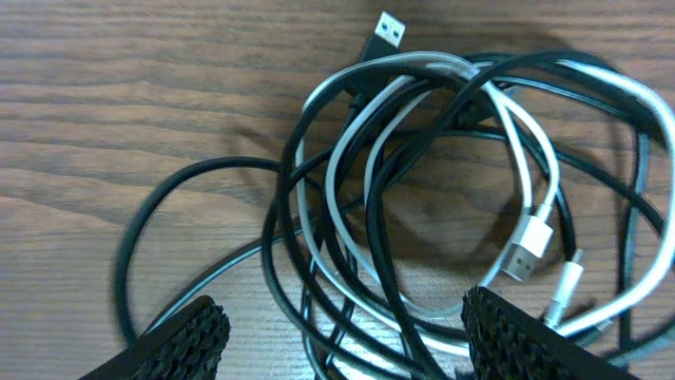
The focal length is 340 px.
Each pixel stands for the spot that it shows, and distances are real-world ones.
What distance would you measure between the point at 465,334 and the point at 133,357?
7.1 cm

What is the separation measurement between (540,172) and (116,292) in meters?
0.207

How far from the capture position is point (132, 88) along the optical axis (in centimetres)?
16.3

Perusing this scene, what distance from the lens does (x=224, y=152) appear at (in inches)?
6.36

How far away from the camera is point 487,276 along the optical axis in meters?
0.153

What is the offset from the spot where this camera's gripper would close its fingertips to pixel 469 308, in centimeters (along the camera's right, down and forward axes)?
(3.3, -0.5, -1.1)

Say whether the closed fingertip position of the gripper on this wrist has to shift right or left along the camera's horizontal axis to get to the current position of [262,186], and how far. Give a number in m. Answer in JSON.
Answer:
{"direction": "left", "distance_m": 0.036}

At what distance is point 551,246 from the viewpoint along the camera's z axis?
0.157 m

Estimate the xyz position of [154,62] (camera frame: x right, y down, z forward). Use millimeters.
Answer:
(-89, -61, 163)

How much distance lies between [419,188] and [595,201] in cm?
8.2

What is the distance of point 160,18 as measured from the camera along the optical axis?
0.164 m

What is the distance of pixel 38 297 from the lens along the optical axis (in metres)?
0.162

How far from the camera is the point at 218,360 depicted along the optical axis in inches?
3.57

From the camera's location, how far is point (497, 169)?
0.158m

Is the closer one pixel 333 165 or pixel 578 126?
pixel 333 165

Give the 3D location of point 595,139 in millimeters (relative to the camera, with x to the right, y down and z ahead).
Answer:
(119, -24, 158)

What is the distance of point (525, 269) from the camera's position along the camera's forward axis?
14.2 cm

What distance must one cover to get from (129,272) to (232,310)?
0.173 ft

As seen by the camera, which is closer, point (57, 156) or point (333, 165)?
point (333, 165)

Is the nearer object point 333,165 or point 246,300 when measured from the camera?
point 333,165

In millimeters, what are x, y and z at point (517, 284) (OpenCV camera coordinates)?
(82, 43, 157)

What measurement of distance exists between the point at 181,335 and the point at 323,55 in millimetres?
134

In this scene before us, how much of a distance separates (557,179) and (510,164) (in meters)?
0.020

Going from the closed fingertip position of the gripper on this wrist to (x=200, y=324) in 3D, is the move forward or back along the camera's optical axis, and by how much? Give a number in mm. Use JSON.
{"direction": "back", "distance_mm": 18}

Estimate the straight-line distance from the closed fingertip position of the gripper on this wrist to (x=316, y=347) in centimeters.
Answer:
7.3
